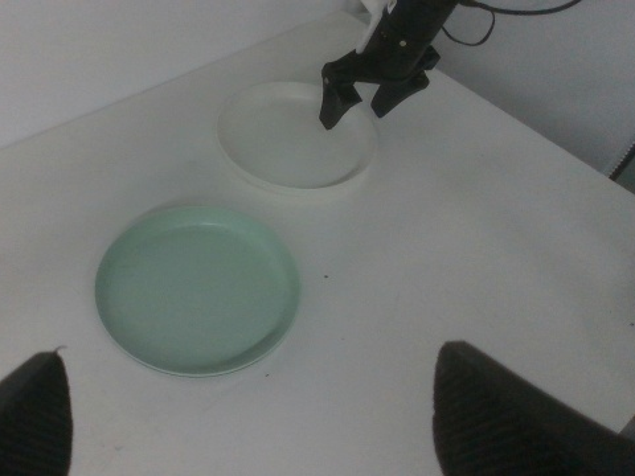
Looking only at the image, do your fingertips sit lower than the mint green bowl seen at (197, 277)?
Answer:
Yes.
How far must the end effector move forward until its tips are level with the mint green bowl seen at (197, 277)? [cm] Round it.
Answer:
Roughly 41 cm.
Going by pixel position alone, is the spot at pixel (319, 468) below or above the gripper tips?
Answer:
Below.
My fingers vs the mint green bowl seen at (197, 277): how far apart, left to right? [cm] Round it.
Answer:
Left by 4 cm.
